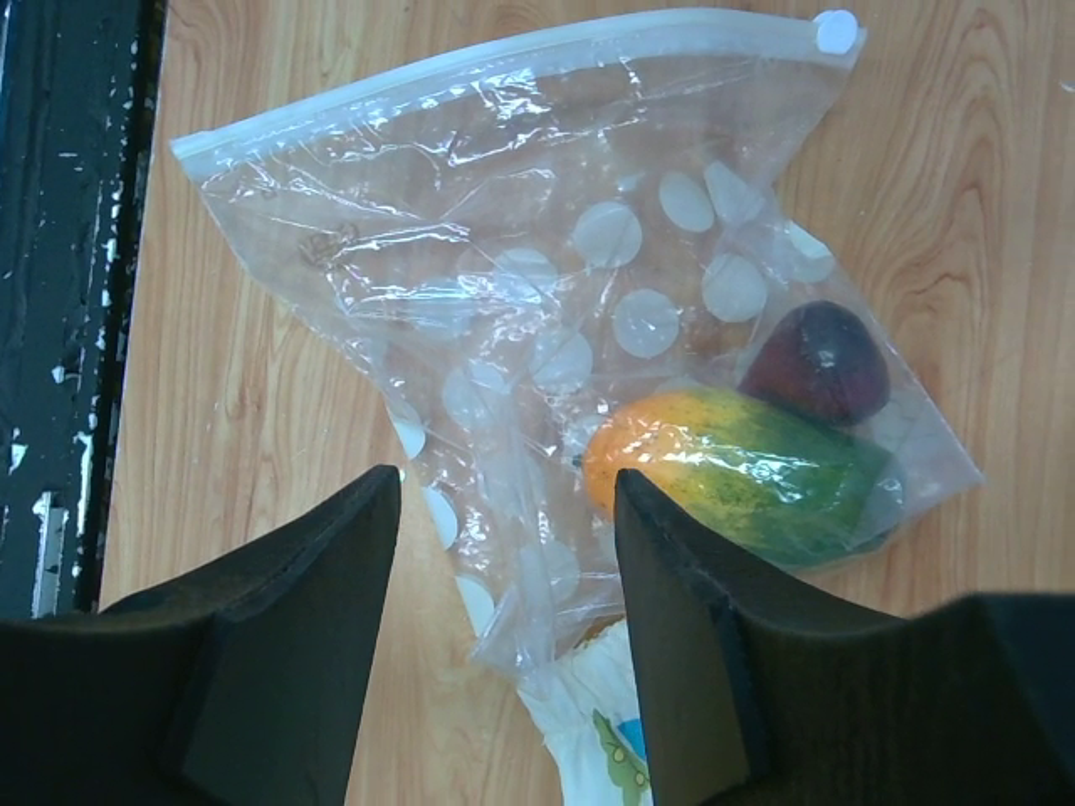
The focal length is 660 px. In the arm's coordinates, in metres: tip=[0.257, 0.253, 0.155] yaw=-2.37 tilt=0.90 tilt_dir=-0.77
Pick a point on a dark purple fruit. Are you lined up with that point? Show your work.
Dark purple fruit: at (818, 368)
Where the gripper would land if lowered straight down: (530, 453)
Error right in the picture: about 0.111 m
Error up in the picture: about 0.035 m
Picture right, in the arm's axes = (cos(yaw), sin(yaw)) = (cos(-2.37), sin(-2.37)) = (-0.717, -0.697)
Picture up, in the arm's axes = (-sin(yaw), cos(yaw)) = (0.697, -0.717)
Move = error right * picture right + error up * picture up = 0.111 * (-0.717, -0.697) + 0.035 * (0.697, -0.717) = (-0.055, -0.102) m
Goal = tip + move = (0.257, 0.253) + (-0.055, -0.102) = (0.202, 0.151) m
Length of the move = sqrt((-0.055)^2 + (-0.102)^2) = 0.116 m
Lined up (within 0.02 m)? 0.116 >= 0.02, so no
